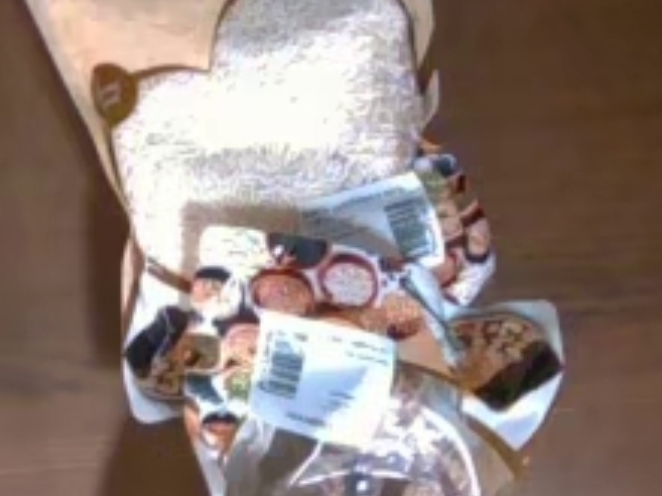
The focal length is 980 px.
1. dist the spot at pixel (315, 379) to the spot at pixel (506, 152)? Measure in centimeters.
13.8
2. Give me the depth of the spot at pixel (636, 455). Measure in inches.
17.3
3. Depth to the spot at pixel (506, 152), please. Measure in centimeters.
42.6
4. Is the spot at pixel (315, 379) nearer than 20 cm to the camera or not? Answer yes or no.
No.
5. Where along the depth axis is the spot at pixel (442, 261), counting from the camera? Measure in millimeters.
378
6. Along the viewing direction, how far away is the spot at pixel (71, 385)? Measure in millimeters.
366
